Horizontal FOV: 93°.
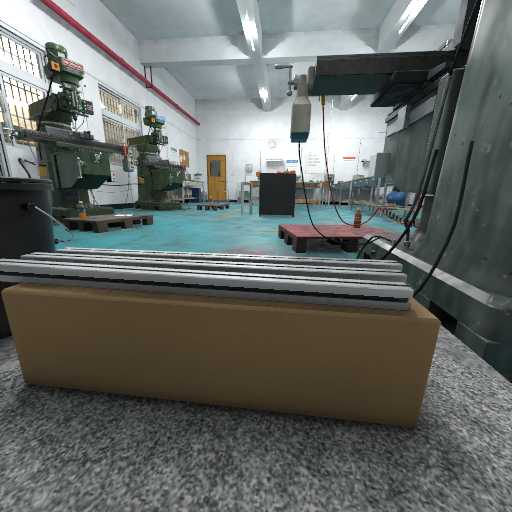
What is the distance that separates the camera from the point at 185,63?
652.6 centimetres

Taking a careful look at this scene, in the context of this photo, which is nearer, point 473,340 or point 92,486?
point 92,486

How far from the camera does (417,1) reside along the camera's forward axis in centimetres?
430.5

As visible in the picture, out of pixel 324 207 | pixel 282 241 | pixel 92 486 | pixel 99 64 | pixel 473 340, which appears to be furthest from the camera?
pixel 324 207

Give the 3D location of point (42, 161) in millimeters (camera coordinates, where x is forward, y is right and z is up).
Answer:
(3404, -2994, 1325)

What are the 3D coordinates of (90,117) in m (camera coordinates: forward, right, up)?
(5.000, -3.409, 2.853)

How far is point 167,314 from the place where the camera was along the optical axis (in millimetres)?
340

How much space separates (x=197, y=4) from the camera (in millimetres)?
5161

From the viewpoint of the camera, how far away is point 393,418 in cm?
33.9

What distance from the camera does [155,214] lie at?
475.3cm

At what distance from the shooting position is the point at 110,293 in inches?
14.10

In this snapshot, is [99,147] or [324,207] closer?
[99,147]

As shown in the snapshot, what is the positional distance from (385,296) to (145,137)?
6.642 m

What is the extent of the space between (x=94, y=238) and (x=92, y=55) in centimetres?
512.7

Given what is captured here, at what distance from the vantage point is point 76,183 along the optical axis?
3.141 metres

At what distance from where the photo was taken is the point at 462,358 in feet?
1.613

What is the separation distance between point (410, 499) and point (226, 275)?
0.329 m

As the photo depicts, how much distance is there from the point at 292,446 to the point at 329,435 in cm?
5.5

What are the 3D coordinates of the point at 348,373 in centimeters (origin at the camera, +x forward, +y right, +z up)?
(33.0, 12.6, -16.0)

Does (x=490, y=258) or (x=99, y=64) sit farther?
(x=99, y=64)

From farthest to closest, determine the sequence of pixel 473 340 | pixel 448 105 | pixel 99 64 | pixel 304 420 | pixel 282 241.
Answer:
pixel 99 64, pixel 282 241, pixel 448 105, pixel 473 340, pixel 304 420

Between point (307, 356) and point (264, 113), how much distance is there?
38.425ft

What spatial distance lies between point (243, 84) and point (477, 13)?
32.248ft
